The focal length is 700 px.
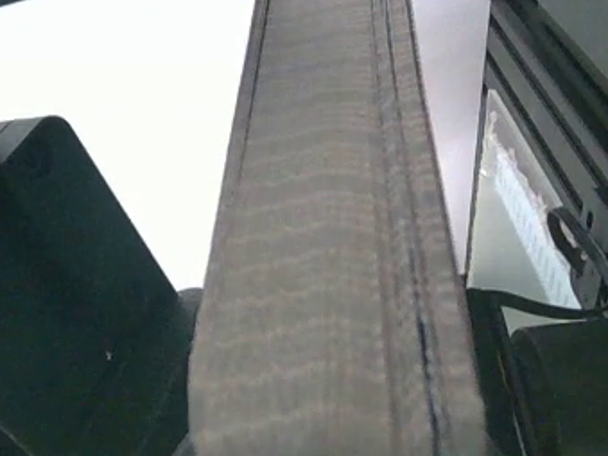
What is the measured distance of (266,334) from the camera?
2.55 inches

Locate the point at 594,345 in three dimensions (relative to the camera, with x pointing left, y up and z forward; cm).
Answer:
(-11.4, -4.6, 27.7)

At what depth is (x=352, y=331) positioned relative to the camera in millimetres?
64

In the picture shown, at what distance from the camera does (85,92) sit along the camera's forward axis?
566mm

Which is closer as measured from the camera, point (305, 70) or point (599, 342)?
point (305, 70)

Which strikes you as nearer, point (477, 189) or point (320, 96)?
point (320, 96)

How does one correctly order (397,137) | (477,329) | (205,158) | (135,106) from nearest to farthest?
(397,137) → (477,329) → (135,106) → (205,158)

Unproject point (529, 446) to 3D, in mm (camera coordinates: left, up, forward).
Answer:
(-79, -76, 251)

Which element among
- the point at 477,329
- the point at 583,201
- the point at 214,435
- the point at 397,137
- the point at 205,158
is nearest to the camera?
the point at 214,435

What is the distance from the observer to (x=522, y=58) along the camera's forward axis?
0.465 meters

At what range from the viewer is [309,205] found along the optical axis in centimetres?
7.7

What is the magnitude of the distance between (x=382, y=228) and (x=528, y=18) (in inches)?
18.00

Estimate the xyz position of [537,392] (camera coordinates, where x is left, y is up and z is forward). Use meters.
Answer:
(-0.088, -0.061, 0.268)

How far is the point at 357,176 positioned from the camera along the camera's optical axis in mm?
79

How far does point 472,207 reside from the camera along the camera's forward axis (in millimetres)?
637

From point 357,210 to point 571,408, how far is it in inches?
8.74

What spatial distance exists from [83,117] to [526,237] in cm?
36.7

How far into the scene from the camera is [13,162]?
4.66 inches

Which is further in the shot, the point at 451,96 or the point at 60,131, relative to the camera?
the point at 451,96

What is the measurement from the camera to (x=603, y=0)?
13.20 inches

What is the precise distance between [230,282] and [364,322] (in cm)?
1.4

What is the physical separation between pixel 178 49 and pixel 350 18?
0.458 metres

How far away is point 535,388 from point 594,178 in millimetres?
146
